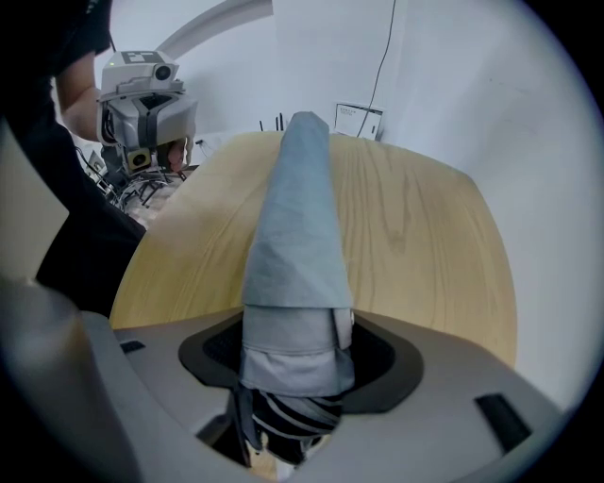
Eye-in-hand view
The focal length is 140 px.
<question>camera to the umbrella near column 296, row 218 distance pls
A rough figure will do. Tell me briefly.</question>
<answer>Roughly 0.10m from the viewpoint.</answer>
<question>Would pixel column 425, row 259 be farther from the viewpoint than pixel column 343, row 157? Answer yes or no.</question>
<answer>no</answer>
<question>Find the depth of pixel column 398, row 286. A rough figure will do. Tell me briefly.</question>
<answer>Looks like 0.12m.</answer>
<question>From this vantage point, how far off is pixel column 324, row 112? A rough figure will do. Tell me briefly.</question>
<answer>Looks like 0.76m.</answer>
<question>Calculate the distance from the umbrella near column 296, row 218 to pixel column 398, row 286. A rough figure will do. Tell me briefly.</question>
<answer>0.11m or so.</answer>
